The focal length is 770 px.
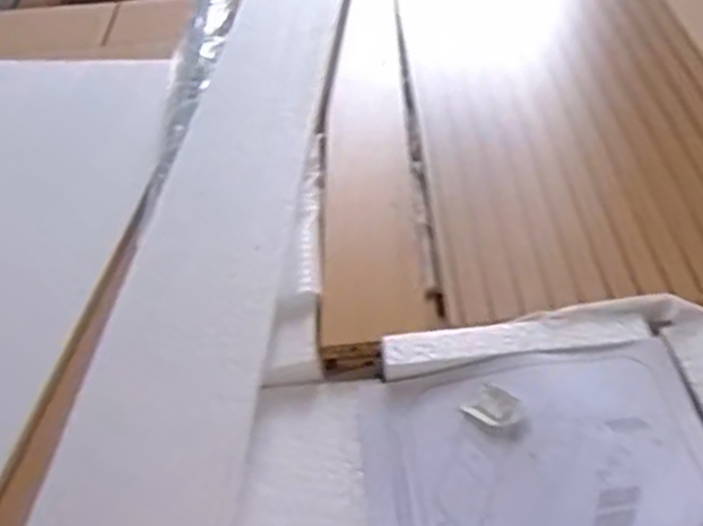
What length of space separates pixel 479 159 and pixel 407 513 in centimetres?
34.8

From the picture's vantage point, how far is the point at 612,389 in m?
0.507

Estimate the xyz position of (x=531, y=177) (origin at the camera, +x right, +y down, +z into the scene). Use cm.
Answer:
(16.1, -7.6, 67.6)

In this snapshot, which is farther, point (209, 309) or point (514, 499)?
point (209, 309)

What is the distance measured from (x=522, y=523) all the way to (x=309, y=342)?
203 mm

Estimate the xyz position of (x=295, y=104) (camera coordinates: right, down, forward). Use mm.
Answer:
(-55, -160, 783)

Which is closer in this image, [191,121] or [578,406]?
[578,406]

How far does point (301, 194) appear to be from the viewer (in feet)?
2.261

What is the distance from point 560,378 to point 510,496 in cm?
9.2

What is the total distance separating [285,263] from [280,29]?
0.383 m

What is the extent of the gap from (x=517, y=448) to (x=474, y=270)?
170 millimetres

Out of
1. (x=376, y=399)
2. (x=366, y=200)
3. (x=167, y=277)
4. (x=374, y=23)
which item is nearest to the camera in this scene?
(x=376, y=399)

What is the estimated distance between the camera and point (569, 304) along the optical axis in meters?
0.568

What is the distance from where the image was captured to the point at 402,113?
773 mm

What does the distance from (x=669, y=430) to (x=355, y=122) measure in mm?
426

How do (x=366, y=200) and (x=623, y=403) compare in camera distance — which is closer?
(x=623, y=403)

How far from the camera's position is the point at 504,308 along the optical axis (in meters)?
0.582

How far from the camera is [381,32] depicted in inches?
34.89

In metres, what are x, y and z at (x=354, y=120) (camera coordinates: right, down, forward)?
(0.003, -0.142, 0.769)

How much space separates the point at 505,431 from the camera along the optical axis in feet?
1.640

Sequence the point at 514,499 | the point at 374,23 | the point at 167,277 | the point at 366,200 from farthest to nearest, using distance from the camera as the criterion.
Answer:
1. the point at 374,23
2. the point at 366,200
3. the point at 167,277
4. the point at 514,499

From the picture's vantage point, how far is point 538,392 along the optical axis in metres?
0.513

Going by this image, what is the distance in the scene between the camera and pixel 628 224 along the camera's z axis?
0.611m
